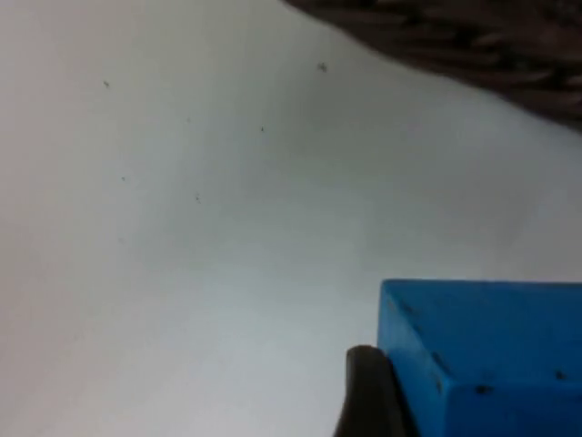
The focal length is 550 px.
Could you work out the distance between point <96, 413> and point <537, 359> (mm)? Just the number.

171

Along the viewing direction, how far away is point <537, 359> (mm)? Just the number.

82

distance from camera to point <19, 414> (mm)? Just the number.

205

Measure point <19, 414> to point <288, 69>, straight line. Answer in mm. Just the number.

158

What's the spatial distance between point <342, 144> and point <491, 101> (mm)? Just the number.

54

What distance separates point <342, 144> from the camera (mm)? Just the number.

196

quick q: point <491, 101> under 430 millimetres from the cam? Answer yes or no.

yes

